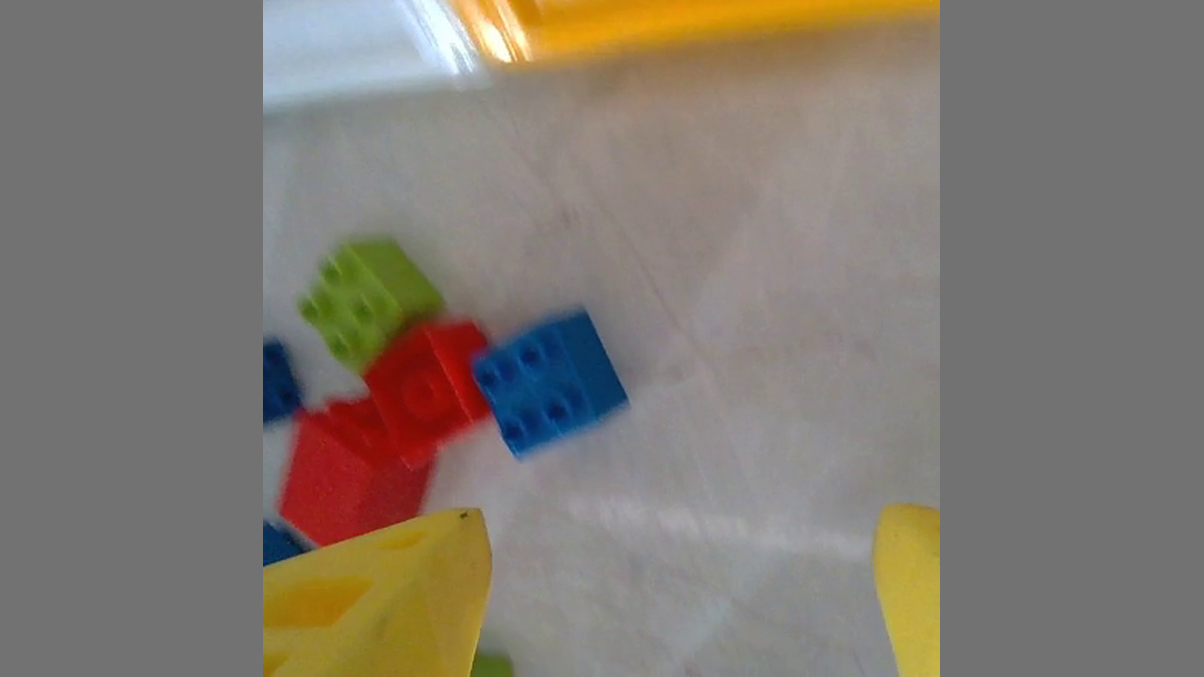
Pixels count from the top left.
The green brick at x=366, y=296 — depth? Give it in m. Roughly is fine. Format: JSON {"value_m": 0.18}
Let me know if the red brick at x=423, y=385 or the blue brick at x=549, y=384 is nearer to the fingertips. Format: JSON {"value": "blue brick"}
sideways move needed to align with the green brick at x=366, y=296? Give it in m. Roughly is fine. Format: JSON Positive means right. {"right_m": -0.09}
